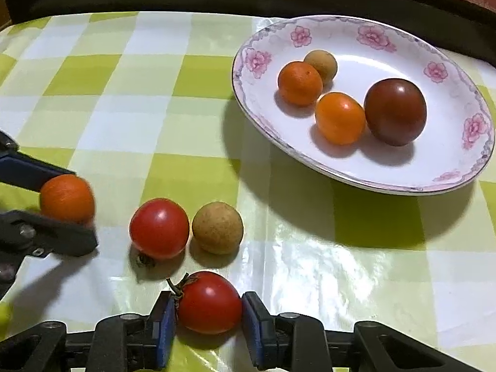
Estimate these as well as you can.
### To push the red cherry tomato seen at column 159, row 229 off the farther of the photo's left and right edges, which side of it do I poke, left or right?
Left

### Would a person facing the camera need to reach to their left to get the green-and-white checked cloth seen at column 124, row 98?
No

